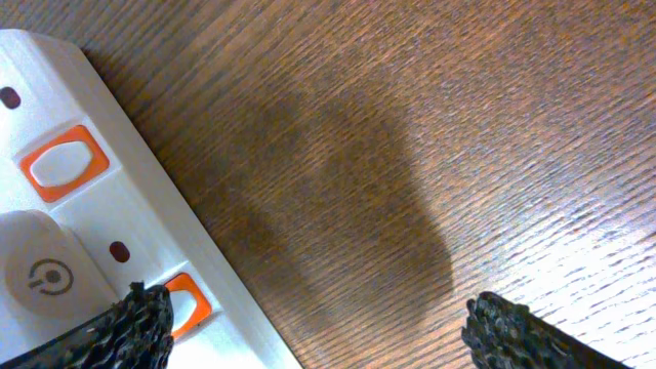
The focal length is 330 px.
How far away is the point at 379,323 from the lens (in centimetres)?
11.5

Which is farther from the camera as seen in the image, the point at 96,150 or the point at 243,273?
the point at 243,273

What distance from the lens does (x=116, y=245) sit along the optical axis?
0.324 feet

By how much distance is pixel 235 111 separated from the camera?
112 millimetres

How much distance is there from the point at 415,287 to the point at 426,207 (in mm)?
28

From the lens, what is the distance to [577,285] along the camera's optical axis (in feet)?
0.337

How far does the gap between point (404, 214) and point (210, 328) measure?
70 millimetres

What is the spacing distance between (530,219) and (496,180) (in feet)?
0.053

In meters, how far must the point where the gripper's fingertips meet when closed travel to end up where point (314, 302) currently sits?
0.025

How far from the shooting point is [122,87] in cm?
11.7

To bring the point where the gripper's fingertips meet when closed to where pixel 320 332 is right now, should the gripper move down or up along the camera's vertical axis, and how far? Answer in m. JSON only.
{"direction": "down", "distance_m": 0.019}

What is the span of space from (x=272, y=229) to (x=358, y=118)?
0.048 metres

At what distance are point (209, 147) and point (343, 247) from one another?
58 mm

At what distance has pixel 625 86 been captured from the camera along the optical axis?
9.2 centimetres

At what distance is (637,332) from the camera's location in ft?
0.336

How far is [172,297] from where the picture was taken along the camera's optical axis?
0.100 m

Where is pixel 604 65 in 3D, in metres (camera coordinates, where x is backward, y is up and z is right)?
(-0.092, 0.033, 0.078)

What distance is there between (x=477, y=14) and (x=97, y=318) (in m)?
0.123

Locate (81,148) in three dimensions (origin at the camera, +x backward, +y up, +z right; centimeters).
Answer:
(-9.9, 1.1, -7.3)

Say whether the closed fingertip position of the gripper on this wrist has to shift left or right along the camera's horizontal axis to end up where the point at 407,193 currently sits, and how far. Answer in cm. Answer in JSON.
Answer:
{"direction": "right", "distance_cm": 2.7}

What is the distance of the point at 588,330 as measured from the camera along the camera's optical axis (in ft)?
0.343

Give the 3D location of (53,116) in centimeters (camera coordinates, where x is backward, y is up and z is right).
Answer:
(-9.9, 2.0, -8.1)

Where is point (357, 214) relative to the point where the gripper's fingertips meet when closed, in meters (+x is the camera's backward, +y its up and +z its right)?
(-0.016, 0.025, 0.011)
